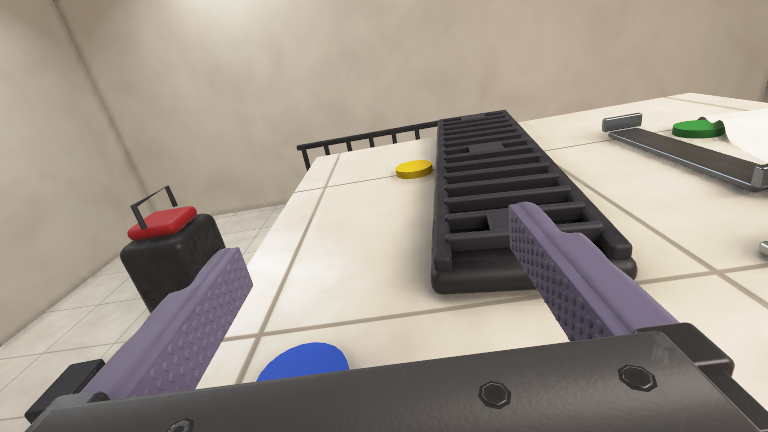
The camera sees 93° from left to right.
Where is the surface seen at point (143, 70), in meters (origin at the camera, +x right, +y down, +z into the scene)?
(-1.630, -0.986, 2.462)

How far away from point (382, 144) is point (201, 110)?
4.272ft

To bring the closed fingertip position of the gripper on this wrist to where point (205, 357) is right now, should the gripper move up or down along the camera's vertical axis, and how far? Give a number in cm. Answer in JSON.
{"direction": "down", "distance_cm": 3.3}

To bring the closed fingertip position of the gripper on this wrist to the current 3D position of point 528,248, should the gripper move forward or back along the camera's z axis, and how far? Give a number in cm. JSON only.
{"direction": "back", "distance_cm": 2.5}

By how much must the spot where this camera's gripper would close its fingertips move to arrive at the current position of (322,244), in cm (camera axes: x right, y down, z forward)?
(-5.7, 1.5, 20.8)

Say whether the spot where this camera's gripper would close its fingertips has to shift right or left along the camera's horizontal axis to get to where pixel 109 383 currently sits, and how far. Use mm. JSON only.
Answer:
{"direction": "left", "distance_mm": 63}

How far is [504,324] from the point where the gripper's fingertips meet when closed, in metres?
0.115

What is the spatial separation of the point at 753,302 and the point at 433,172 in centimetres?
34.6

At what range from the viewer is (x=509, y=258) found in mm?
247

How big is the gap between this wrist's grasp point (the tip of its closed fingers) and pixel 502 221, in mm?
146

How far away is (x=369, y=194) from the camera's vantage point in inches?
18.33

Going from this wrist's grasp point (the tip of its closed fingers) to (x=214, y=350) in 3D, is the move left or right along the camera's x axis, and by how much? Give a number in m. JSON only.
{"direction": "left", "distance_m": 0.053}

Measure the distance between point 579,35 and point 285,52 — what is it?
75.98 inches

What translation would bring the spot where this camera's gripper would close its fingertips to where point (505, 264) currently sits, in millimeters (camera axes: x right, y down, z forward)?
(85, 19, 89)

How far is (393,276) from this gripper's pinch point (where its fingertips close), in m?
0.140

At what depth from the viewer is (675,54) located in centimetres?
241.1

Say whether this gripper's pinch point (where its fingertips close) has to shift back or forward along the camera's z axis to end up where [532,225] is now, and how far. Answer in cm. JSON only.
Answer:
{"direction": "back", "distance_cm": 2.7}

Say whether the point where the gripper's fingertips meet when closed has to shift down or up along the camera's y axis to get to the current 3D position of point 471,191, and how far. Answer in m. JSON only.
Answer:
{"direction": "up", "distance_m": 0.036}

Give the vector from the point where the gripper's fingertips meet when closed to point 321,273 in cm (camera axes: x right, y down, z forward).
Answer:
(-4.9, 3.6, 15.8)

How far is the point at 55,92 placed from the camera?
221.2 centimetres
